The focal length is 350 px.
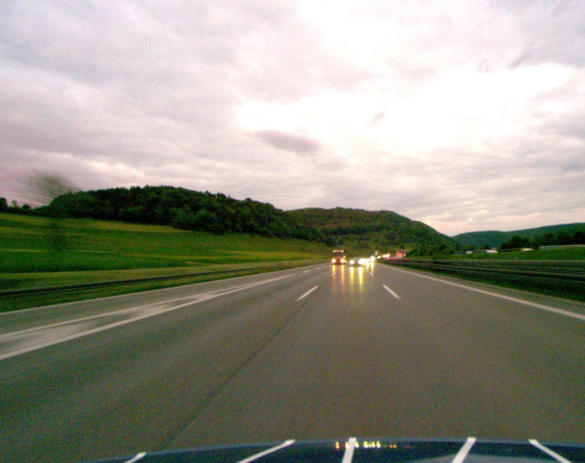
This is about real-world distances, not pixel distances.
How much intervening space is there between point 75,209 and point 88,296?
74.2ft

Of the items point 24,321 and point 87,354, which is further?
point 24,321

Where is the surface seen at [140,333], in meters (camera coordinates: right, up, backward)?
(-3.45, -2.44, -8.84)

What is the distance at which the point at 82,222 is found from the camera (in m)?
37.3

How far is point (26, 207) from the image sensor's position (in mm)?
35906

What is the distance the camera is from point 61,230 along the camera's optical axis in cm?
3702

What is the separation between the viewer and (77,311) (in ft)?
47.0

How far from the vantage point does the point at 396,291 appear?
15.6 metres

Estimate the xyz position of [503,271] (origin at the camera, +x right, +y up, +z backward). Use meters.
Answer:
(10.98, -2.05, -16.50)

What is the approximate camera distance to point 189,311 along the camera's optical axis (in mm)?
12054

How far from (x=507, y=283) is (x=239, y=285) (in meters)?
15.5

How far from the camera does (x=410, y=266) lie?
42.0 m

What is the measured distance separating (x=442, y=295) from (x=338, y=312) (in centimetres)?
571

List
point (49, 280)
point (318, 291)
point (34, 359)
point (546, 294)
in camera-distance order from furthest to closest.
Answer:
point (49, 280) → point (318, 291) → point (546, 294) → point (34, 359)

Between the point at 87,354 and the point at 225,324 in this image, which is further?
the point at 225,324

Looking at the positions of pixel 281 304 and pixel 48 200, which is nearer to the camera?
pixel 281 304

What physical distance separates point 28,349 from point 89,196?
123 ft

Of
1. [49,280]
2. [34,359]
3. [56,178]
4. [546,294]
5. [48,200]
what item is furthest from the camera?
[56,178]

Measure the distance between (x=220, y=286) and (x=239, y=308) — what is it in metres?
11.6

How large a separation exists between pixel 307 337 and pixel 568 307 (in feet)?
26.0

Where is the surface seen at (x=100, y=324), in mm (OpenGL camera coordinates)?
(-5155, -2626, -10662)

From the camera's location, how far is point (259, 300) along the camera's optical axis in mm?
14295

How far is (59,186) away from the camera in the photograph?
1434 inches
